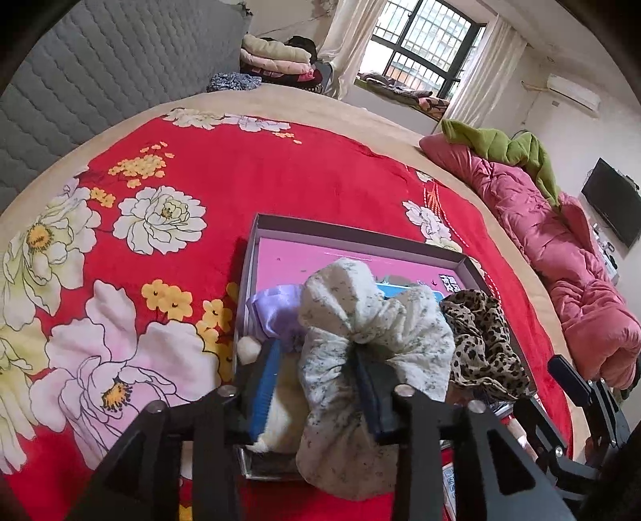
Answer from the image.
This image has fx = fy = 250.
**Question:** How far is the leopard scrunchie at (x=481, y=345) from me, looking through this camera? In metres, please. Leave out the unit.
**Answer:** 0.138

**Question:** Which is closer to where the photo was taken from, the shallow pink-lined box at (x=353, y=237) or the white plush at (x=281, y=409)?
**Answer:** white plush

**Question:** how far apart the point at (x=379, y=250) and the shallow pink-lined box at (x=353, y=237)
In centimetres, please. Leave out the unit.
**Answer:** 4.0

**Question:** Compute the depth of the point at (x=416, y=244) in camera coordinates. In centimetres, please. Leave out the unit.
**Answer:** 29.6

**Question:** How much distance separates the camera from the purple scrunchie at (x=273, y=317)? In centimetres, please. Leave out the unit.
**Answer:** 13.5

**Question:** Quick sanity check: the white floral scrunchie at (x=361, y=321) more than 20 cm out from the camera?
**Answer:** No

